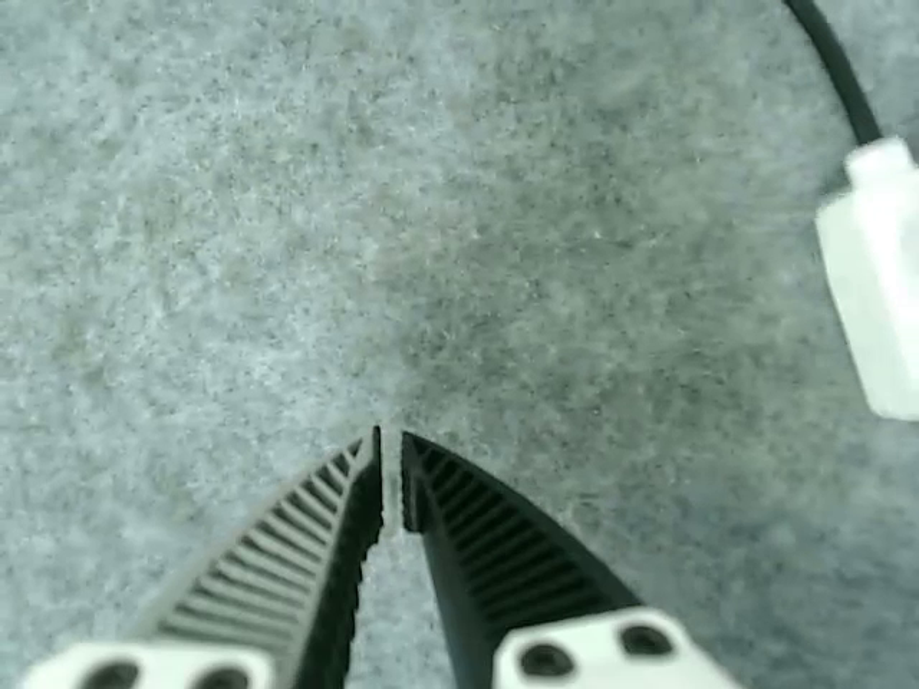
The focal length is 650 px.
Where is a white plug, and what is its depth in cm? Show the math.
Position in the image: (866, 226)
Endpoints: (868, 145), (868, 401)
Apparent size = 401 - 145 = 256 px
Real size ~ 5.6 cm
Distance = focal length * real size / apparent size = 650 * 5.6 / 256 = 14.2 cm
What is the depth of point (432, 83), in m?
0.15
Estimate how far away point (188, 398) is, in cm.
15.7
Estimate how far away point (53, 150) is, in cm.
16.1
